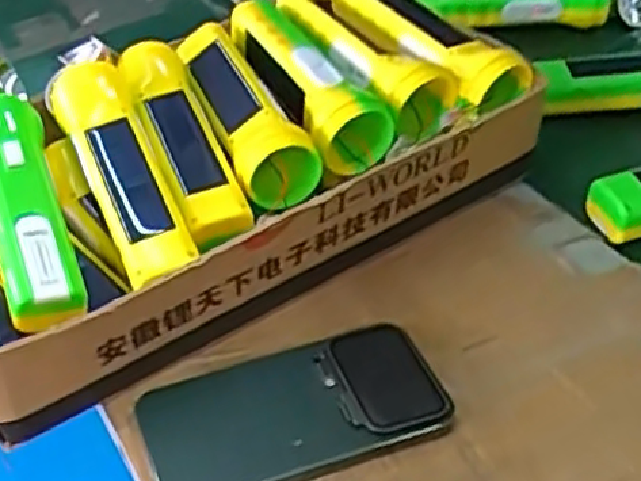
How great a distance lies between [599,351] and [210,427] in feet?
0.751

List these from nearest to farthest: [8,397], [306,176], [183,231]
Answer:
[8,397] → [183,231] → [306,176]

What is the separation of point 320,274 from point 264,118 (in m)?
0.103

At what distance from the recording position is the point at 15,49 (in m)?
0.804

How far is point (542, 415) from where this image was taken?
1.604 feet

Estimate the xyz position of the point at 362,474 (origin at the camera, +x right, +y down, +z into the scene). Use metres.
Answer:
(0.022, 0.123, 0.456)

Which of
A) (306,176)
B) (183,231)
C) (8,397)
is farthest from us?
(306,176)

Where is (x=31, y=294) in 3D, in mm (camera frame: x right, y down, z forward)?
(-158, 29, 462)

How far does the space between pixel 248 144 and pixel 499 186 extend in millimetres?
184

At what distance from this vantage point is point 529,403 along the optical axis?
0.495 metres

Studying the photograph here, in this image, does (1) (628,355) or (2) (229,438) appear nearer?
(2) (229,438)

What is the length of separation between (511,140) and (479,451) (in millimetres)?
222

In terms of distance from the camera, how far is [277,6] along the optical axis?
657 mm

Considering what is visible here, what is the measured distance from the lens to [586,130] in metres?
0.730

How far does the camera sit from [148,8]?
87.7 cm

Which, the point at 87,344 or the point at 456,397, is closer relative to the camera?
the point at 87,344

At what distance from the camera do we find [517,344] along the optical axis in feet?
1.734

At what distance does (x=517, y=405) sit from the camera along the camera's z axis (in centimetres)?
49.3

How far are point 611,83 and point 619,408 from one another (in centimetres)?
30.0

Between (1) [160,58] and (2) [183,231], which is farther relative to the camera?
(1) [160,58]

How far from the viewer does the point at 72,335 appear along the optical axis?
17.04 inches

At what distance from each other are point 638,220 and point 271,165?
240 mm

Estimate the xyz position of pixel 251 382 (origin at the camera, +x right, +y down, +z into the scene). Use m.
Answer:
(-0.039, 0.080, 0.488)
